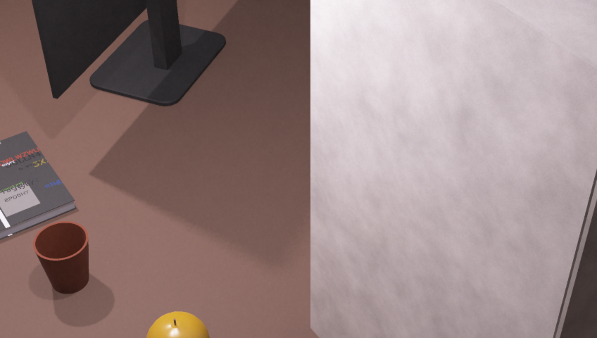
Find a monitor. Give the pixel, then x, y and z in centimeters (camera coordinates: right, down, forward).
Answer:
(134,58), at (-28.5, -19.2, 170.1)

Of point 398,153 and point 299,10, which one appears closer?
point 398,153

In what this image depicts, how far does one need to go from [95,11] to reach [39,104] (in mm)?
243

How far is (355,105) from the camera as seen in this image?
3.106 feet

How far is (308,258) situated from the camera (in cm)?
135.7

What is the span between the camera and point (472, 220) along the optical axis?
0.855 metres

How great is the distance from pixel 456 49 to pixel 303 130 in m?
0.797

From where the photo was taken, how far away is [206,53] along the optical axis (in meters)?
1.712

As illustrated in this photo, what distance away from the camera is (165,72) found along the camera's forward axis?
5.483 ft

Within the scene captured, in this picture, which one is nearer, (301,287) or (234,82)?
(301,287)

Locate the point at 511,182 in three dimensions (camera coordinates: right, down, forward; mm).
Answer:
(171, 11, 786)

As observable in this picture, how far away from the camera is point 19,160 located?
149.0 centimetres

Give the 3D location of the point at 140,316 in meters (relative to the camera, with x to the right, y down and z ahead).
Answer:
(-0.207, 0.193, 1.282)

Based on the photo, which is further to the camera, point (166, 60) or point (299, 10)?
point (299, 10)

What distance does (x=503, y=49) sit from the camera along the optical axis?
0.730 metres

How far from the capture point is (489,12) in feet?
2.385

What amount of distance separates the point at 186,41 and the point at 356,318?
77.1 centimetres

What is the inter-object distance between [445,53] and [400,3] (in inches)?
2.44
